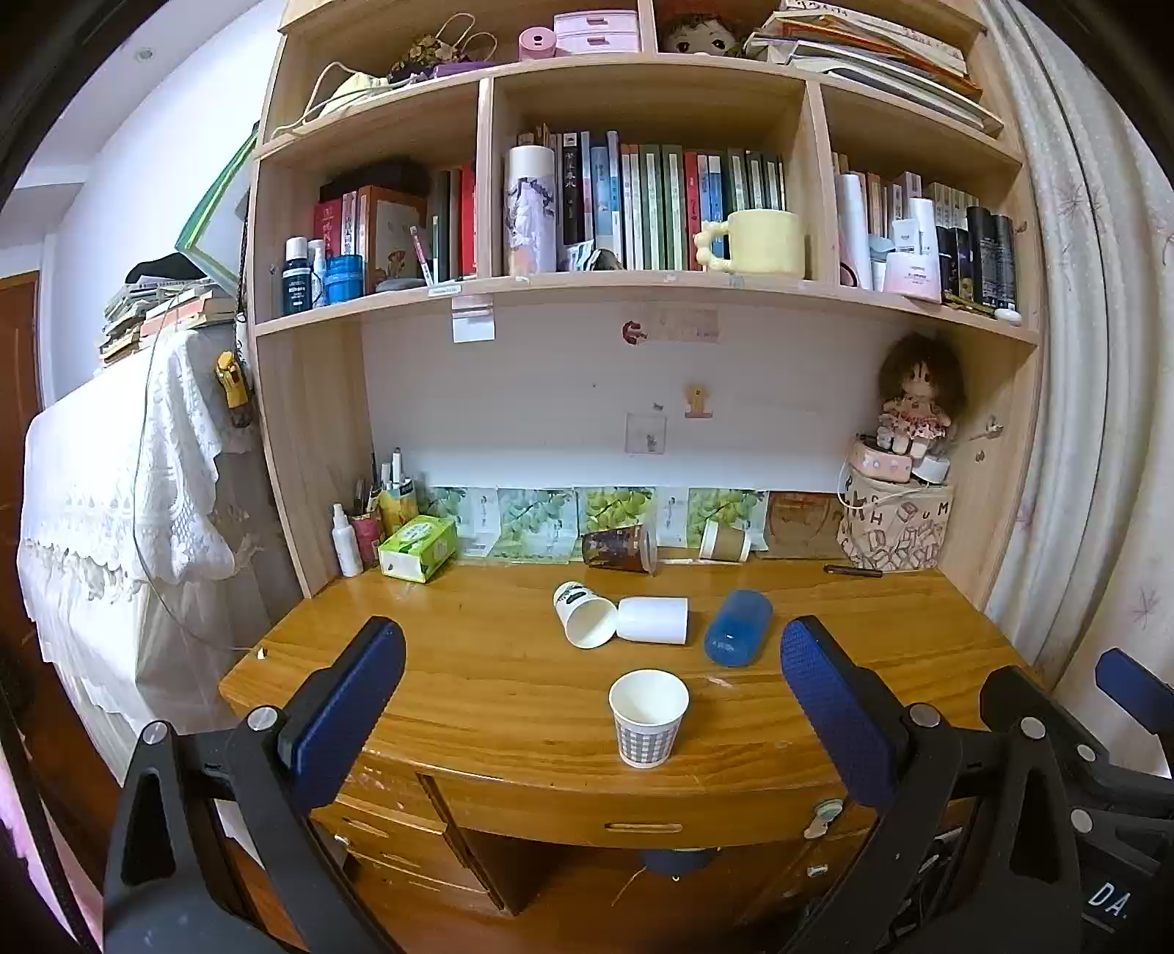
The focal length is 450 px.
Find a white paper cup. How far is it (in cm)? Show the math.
Position in the image: (585, 624)
Endpoints: (559, 623), (611, 602)
Apparent span = sqrt((611 - 559)^2 + (623 - 602)^2) = 56 px
True span ≈ 7.0 cm
Depth = focal length * true span / apparent span = 450 * 7.0 / 56 = 56.2 cm
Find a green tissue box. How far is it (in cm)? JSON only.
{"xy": [417, 547], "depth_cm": 69.1}
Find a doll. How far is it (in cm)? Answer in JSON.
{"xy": [917, 410], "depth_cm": 60.0}
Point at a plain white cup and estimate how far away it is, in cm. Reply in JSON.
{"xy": [655, 621], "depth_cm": 53.1}
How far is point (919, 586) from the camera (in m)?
0.60
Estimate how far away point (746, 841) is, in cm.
38.7
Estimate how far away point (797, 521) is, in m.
0.79
